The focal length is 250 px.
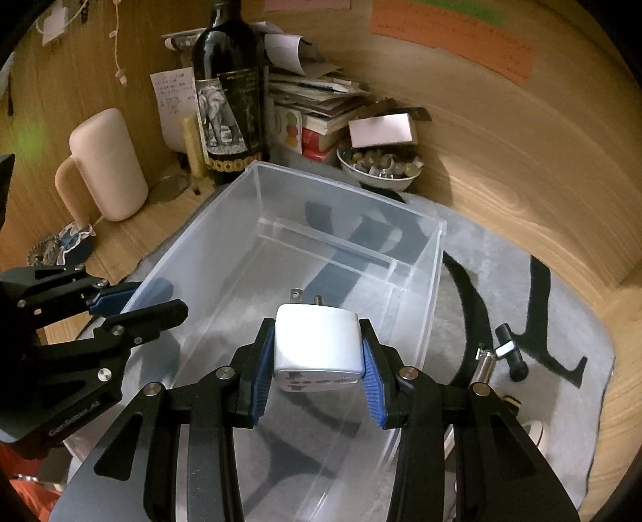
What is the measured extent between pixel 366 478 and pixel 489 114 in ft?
1.262

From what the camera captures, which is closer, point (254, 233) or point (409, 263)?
point (409, 263)

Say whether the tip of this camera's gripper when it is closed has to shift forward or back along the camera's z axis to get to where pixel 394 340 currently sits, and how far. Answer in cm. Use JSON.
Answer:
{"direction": "forward", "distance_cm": 5.9}

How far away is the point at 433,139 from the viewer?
0.274 m

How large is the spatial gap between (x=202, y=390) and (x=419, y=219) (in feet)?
0.539

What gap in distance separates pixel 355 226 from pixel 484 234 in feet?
0.649

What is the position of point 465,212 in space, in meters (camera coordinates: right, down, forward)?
(0.223, -0.081, 0.312)

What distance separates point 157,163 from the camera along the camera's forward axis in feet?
1.070

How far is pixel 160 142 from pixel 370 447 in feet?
1.556

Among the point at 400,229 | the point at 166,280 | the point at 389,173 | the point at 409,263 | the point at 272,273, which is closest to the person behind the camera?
the point at 166,280

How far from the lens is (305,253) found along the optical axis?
234 millimetres

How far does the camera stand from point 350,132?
0.850ft

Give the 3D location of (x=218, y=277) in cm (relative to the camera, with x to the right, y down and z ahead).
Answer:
(-8.5, 0.9, 20.7)

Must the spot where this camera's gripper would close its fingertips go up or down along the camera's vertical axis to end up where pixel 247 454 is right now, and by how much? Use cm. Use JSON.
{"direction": "down", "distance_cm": 9.3}

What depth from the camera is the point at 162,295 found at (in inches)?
5.57

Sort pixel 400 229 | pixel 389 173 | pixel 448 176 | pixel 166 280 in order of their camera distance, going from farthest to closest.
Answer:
pixel 448 176 → pixel 389 173 → pixel 400 229 → pixel 166 280

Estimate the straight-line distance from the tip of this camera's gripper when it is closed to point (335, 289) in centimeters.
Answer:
8.8

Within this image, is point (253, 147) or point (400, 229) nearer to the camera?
point (400, 229)

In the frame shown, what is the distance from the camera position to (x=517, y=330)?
0.191m

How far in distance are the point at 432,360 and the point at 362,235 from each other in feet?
0.396

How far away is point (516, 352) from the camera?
0.165 m

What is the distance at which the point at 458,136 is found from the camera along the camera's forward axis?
0.818 feet

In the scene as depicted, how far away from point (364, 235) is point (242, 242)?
0.111 metres

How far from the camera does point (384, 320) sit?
19.9 centimetres

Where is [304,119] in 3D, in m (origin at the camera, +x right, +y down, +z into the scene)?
(-0.012, -0.167, 0.244)

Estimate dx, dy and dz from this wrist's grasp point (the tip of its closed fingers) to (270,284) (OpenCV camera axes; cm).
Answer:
(-4.0, -2.1, 8.4)

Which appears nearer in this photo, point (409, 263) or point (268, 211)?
point (409, 263)
